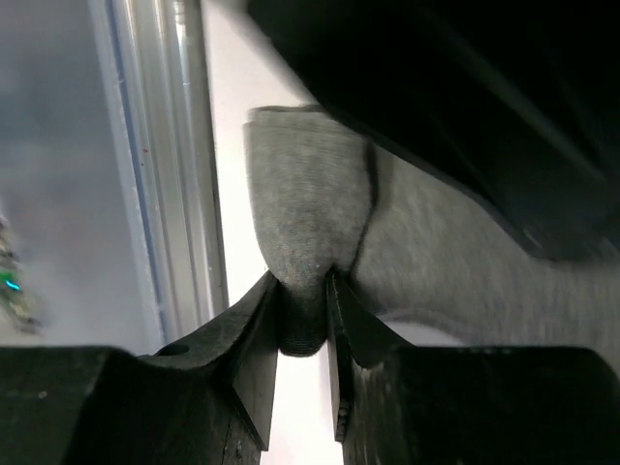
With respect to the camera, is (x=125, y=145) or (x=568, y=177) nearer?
(x=568, y=177)

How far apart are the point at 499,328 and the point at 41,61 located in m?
0.38

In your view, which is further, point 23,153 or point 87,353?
point 23,153

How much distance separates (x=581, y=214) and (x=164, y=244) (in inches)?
9.47

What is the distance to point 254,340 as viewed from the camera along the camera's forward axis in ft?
0.28

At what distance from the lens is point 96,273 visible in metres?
0.36

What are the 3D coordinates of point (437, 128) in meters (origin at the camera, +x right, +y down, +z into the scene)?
(0.022, -0.018, 0.069)

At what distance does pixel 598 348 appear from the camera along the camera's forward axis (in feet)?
0.35

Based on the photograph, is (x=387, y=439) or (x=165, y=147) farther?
(x=165, y=147)

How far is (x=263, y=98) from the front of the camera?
165 mm

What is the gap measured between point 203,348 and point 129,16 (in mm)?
210

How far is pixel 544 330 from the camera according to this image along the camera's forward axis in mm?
115

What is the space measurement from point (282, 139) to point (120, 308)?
28.6cm

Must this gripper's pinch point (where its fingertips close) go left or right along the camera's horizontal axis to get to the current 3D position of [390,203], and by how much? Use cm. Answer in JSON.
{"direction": "right", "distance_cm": 3.2}

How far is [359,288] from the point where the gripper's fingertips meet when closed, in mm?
24

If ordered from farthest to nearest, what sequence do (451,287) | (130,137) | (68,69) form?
(68,69) > (130,137) > (451,287)

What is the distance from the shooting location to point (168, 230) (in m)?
0.25

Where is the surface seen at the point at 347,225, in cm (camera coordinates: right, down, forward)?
(1.0, -0.2, 13.3)

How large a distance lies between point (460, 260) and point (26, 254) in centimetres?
60.7

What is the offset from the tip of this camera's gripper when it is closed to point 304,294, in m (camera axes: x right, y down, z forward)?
(0.001, 0.004, -0.014)

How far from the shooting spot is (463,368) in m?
0.03

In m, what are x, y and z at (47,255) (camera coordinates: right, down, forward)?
(-0.326, 0.030, 0.455)

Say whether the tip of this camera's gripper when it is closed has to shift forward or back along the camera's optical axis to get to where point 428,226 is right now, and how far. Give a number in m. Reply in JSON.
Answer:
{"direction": "back", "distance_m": 0.018}

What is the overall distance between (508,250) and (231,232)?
140 millimetres

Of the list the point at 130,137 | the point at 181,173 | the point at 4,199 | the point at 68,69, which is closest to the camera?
the point at 181,173

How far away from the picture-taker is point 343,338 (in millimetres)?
83

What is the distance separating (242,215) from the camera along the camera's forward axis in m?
0.20
